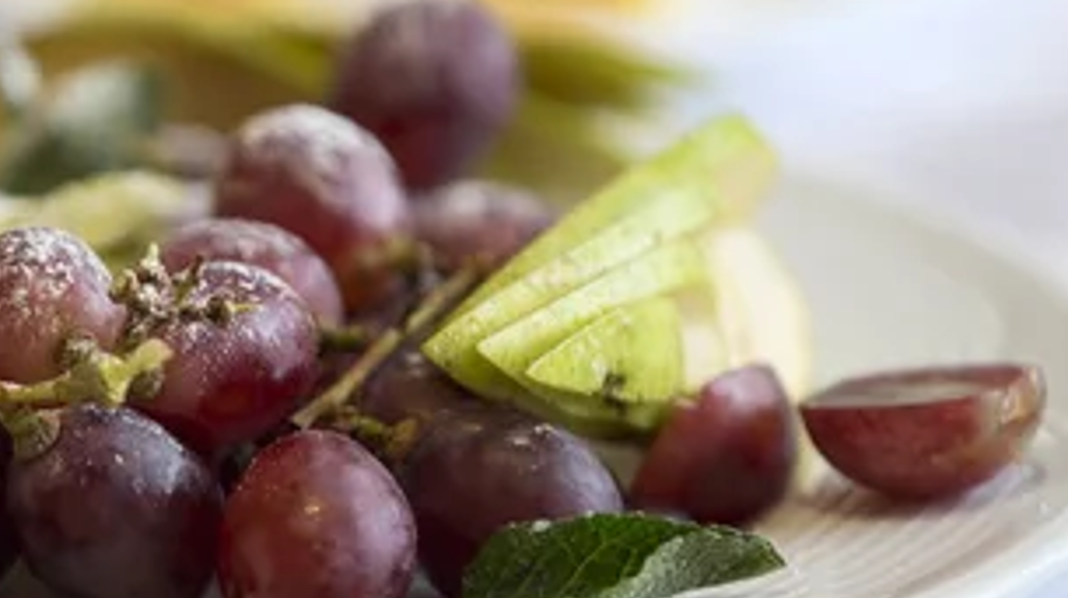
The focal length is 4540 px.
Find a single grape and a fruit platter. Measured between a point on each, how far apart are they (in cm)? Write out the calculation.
Single grape: pixel (926, 428), depth ~ 53.8 cm
Fruit platter: pixel (183, 396), depth ~ 50.7 cm
Gap in the image plane ~ 8.8 cm
Depth gap = 53.8 - 50.7 = 3.1 cm
Total distance = sqrt(gap in the image plane**2 + depth gap**2) = sqrt(8.8**2 + 3.1**2) = 9.3 cm
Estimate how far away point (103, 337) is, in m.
0.508
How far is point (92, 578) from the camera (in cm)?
49.5
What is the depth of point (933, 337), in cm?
60.2
